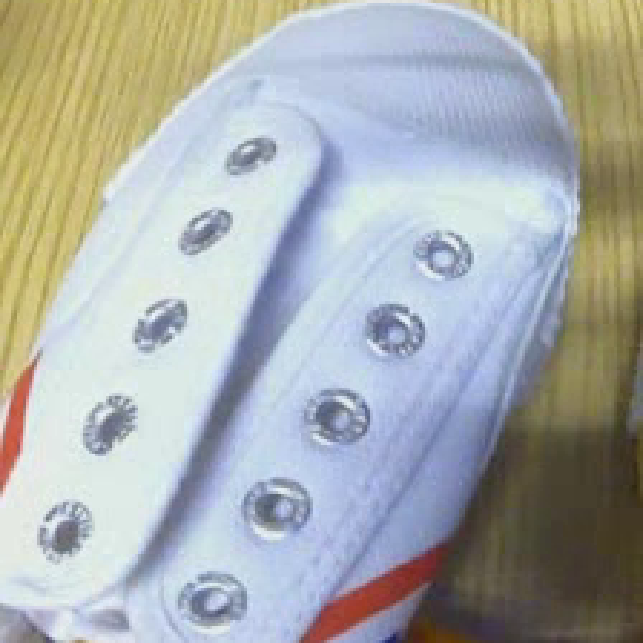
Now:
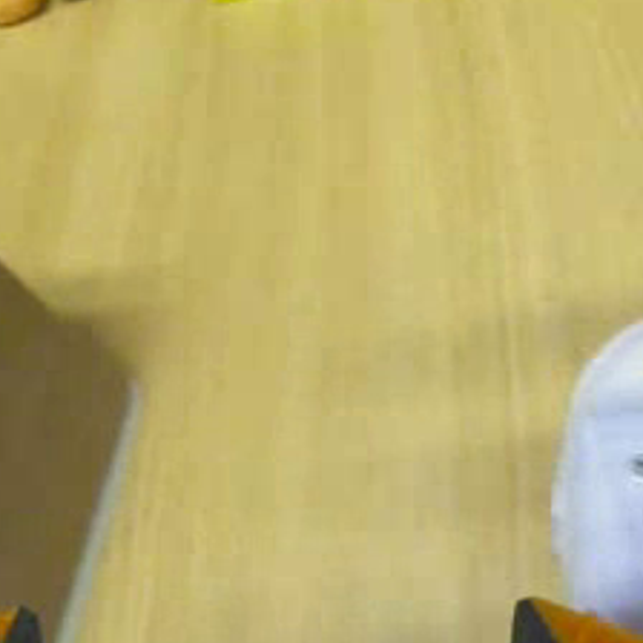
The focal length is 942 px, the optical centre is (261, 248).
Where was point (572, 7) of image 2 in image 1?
out of view
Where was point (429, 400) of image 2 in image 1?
hidden
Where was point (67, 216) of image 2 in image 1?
out of view
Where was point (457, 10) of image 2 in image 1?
out of view
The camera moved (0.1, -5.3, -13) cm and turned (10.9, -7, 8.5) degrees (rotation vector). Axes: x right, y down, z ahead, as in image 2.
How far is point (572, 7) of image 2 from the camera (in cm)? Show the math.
In image 1: out of view, so can't triangulate
Depth ≈ 43.8 cm
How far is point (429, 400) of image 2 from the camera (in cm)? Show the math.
In image 1: hidden, so can't triangulate
Depth ≈ 33.3 cm
